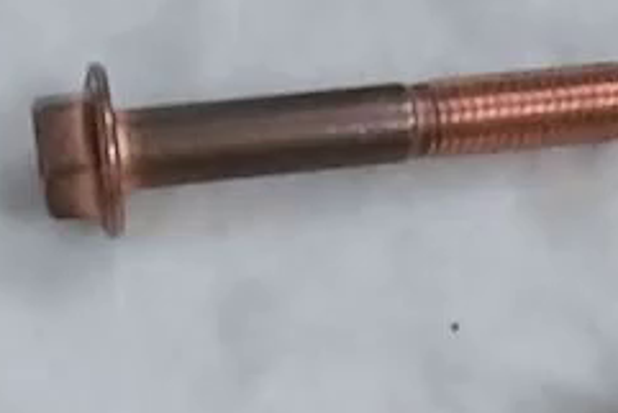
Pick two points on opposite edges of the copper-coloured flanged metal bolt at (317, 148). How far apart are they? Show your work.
Actual span ≈ 6.1 cm
Opposite edges: (37, 152), (542, 146)
Apparent span = √((542 - 37)² + (152 - 146)²) = 505 px
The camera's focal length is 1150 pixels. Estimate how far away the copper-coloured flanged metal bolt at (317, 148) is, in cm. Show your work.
Depth = focal length · actual span / apparent span = 1150 · 6.1 / 505 = 13.9 cm
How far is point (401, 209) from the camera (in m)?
0.146
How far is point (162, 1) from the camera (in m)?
0.152
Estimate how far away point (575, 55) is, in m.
0.149
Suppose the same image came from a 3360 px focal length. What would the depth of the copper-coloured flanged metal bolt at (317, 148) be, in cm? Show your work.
Depth = focal length · actual span / apparent span = 3360 · 6.1 / 505 = 40.6 cm
